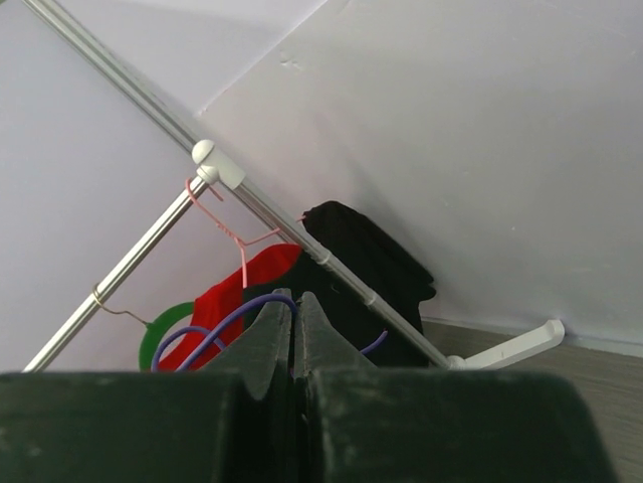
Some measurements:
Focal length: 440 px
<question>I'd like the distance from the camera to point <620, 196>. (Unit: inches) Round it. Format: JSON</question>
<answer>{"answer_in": 17}</answer>
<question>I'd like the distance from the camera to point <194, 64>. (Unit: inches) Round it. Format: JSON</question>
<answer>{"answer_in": 26}</answer>
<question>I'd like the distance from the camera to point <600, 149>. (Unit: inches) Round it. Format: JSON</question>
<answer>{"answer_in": 16}</answer>
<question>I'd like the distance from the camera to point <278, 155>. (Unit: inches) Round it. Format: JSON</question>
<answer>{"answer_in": 29}</answer>
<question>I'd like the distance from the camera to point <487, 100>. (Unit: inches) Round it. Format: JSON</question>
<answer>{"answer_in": 17}</answer>
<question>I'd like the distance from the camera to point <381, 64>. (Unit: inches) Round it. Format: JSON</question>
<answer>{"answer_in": 19}</answer>
